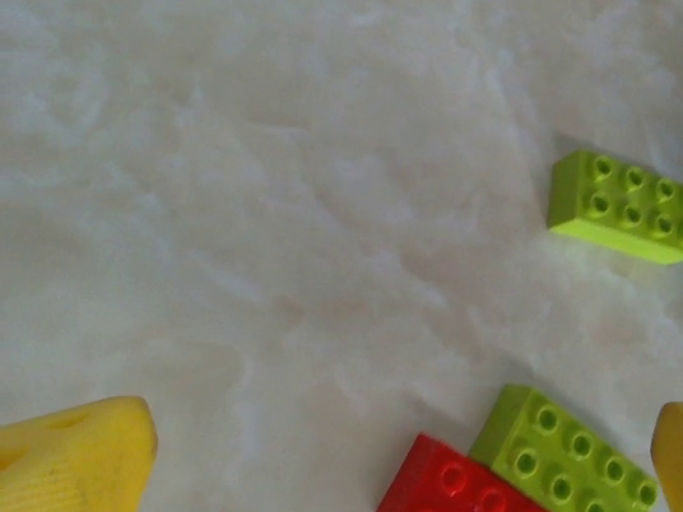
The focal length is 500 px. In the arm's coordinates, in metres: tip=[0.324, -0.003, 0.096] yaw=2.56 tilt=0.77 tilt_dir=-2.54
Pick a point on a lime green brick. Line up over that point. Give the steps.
Lime green brick: pixel (530, 442)
Spot straight below the gripper: (316, 398)
Gap right in the image ≈ 0.069 m
Gap up in the image ≈ -0.014 m
Image right, in the arm's axes = (cos(yaw), sin(yaw)) = (cos(2.56), sin(2.56)) = (-0.836, 0.549)
Image up, in the arm's axes = (-sin(yaw), cos(yaw)) = (-0.549, -0.836)
Move = gap right * image right + gap up * image up = 0.069 * (-0.836, 0.549) + (-0.014) * (-0.549, -0.836) = (-0.050, 0.050) m
New position = tip + move = (0.324, -0.003) + (-0.050, 0.050) = (0.274, 0.047) m
Distance to move = sqrt((-0.050)^2 + 0.050^2) = 0.071 m
Lined up before moving (within 0.02 m)? 0.071 >= 0.02, so no
